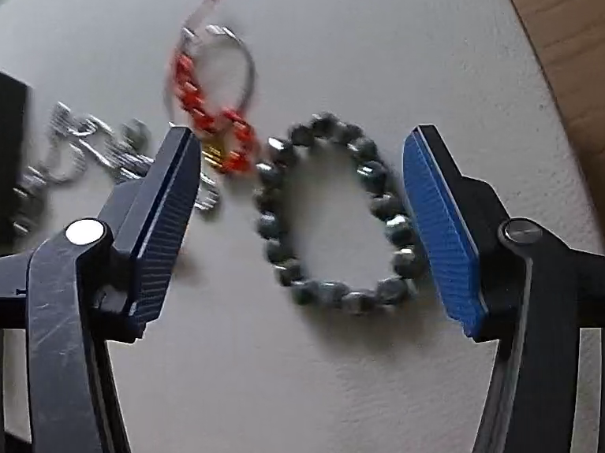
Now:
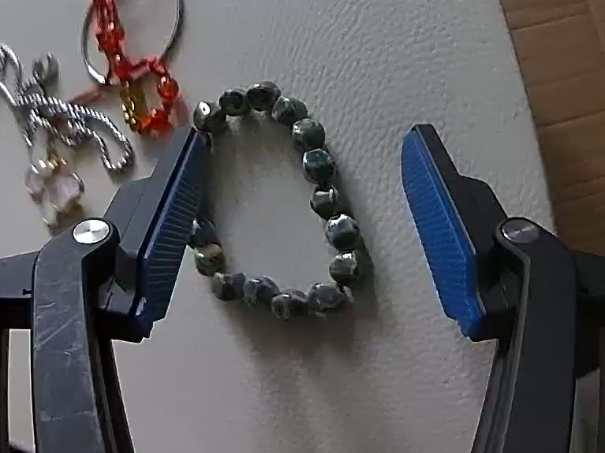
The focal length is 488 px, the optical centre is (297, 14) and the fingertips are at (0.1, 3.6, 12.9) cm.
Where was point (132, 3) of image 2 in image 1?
[208, 66]
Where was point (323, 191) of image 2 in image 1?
[380, 197]
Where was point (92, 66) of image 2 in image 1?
[177, 124]
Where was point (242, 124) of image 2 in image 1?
[310, 153]
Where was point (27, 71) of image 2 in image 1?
[118, 136]
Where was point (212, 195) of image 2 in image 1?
[289, 216]
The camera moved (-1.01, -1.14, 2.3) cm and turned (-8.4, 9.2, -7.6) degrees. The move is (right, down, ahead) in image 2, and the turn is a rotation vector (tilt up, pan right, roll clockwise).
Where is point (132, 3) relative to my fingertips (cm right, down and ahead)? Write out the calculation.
Same point in image 1: (208, 66)
Lens distortion: small
Without the rotation = (208, 66) rotated by (8.4, -9.2, 7.6) degrees = (123, -23)
Shift in y = -23 - 3 = -26 px
Pixels from centre = -23 - 14 = -37 px
Depth = (focal length · move down - pixels from centre · move ahead) / shift = (488 · (-1.14) - (-37) · 2.3) / (-26) = (-556.32 - (-85.1)) / (-26) = -471.22 / (-26) = 18.1 cm
Right of the camera ≈ -6.3 cm
Down from the camera ≈ -0.4 cm
Offset = (right, down, depth) - fingertips = (-6.3, -0.4, 18.1) - (0.1, 3.6, 12.9) = (-6.4, -4.0, 5.2) cm
Would the fingertips close on that exact spot? no
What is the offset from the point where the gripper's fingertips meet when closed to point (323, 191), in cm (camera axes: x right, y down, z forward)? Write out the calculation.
Same point in image 1: (380, 197)
Lens distortion: noticeable, but triangulation still works here
Without the rotation = (380, 197) rotated by (8.4, -9.2, 7.6) degrees = (280, 121)
Shift in y = 121 - 191 = -70 px
Pixels from centre = 121 - 14 = 107 px
Depth = (focal length · move down - pixels from centre · move ahead) / shift = (488 · (-1.14) - 107 · 2.3) / (-70) = (-556.32 - 246.1) / (-70) = -802.42 / (-70) = 11.5 cm
Right of the camera ≈ 0.6 cm
Down from the camera ≈ 4.4 cm
Offset = (right, down, depth) - fingertips = (0.6, 4.4, 11.5) - (0.1, 3.6, 12.9) = (0.5, 0.8, -1.4) cm
Would the fingertips close on that exact spot? yes
